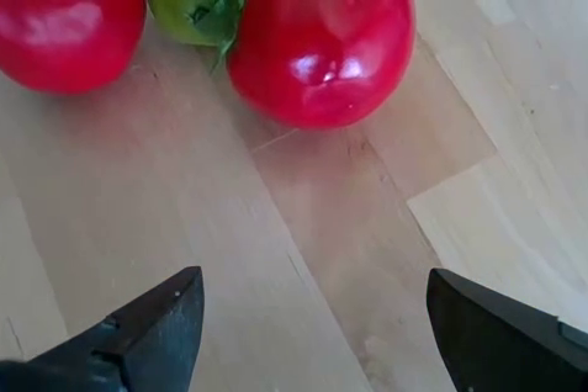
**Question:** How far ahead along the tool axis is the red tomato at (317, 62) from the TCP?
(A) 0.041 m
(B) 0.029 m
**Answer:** (A)

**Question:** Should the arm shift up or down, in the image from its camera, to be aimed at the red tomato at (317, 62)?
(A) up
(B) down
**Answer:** (A)

